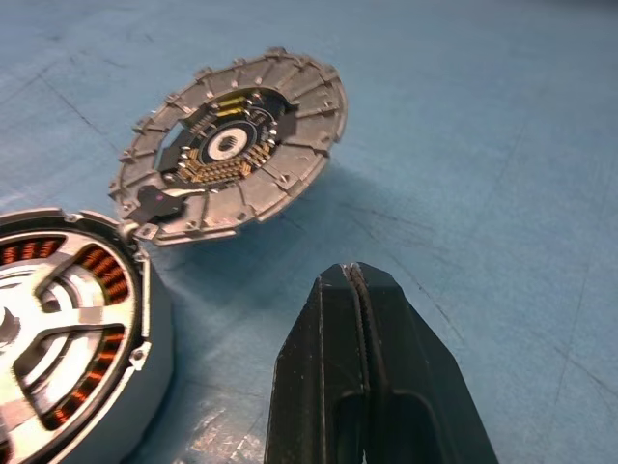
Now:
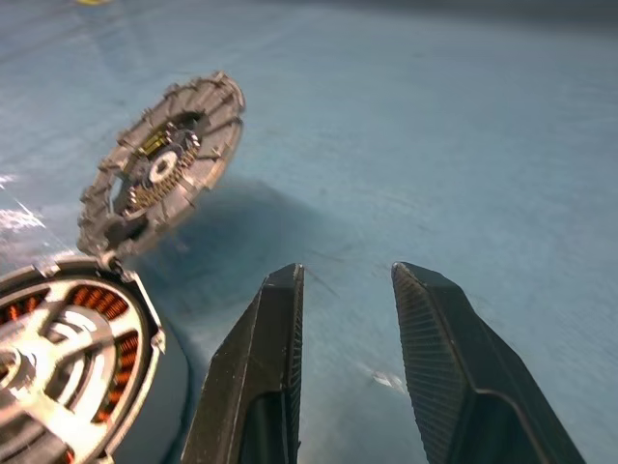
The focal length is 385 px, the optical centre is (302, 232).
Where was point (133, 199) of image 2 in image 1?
moved
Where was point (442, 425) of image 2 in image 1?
on the gripper
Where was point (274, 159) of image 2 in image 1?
hidden
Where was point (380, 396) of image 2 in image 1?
hidden
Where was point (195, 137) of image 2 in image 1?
moved
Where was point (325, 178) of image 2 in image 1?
hidden
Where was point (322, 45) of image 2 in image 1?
out of view
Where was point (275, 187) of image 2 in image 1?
hidden
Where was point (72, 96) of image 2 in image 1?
out of view
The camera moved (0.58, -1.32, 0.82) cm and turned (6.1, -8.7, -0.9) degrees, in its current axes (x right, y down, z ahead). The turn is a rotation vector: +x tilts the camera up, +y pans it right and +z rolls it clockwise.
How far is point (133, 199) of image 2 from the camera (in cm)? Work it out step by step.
In image 1: it moved, so can't triangulate
Depth by eye ≈ 16.3 cm
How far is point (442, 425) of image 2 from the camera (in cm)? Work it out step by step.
In image 1: it moves with the camera, so can't triangulate
Depth by eye ≈ 6.8 cm
